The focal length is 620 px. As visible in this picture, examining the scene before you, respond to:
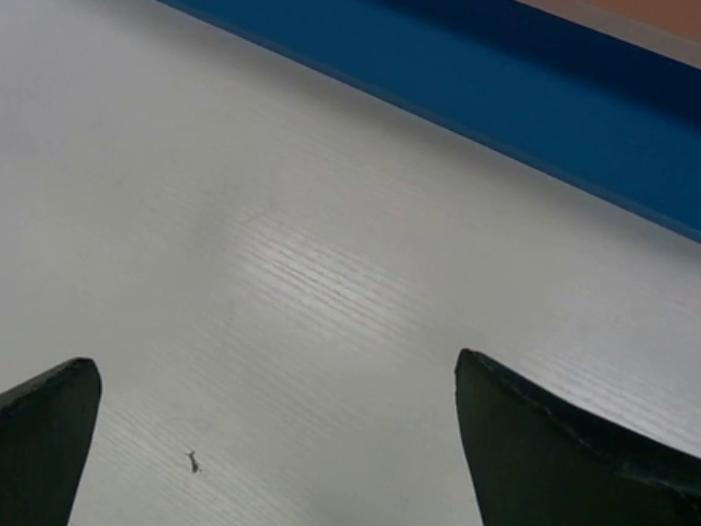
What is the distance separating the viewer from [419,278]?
352 millimetres

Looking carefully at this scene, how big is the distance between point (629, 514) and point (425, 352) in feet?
0.883

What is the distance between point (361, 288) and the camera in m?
0.354

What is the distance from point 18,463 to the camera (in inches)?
3.91

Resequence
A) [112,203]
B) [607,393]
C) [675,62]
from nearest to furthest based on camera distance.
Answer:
1. [607,393]
2. [675,62]
3. [112,203]

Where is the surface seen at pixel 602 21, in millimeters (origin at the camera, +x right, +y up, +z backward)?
(89, 85, -230)

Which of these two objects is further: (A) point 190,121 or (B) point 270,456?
(A) point 190,121

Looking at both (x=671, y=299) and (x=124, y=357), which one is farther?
(x=124, y=357)

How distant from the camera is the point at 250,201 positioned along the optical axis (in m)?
0.377

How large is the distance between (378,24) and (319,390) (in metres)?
0.223

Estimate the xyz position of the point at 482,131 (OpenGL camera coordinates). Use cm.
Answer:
(7.4, 7.4, -36.1)

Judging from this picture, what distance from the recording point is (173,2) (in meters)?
0.413

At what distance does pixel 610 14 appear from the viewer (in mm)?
226

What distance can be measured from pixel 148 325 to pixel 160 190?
0.086 meters

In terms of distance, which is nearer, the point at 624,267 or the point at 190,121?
the point at 624,267

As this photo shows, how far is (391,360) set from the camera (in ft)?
1.122

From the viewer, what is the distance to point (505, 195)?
35.7 cm

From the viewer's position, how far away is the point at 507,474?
4.45 inches

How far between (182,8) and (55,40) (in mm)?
97

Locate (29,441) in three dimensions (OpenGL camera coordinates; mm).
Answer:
(-57, -32, -104)

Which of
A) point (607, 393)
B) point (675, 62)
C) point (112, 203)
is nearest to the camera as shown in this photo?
point (607, 393)

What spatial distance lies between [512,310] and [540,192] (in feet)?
0.225

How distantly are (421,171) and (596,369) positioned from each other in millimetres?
143
